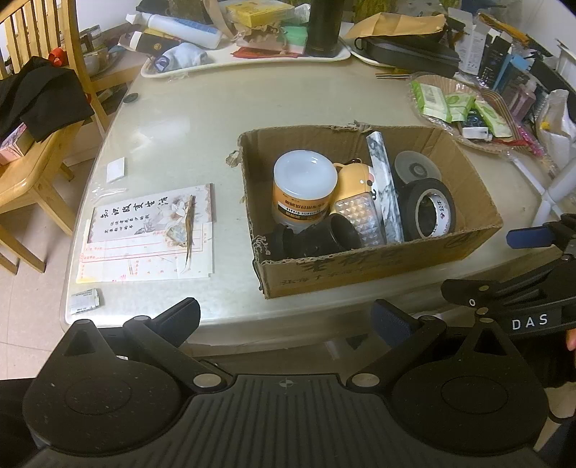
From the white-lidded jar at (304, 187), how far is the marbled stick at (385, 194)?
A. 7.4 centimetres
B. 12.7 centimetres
A.
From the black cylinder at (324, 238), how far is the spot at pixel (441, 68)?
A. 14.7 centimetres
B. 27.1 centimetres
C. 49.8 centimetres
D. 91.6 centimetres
C.
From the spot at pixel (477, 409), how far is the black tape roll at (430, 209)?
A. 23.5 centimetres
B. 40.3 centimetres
A.
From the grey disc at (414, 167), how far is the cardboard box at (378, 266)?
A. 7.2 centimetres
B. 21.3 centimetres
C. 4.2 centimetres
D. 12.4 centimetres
D.
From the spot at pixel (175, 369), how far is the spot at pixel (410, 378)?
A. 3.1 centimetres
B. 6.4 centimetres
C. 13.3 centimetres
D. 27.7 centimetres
B.
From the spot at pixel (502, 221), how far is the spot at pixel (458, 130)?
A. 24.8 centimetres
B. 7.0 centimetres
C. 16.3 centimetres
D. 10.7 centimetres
A.
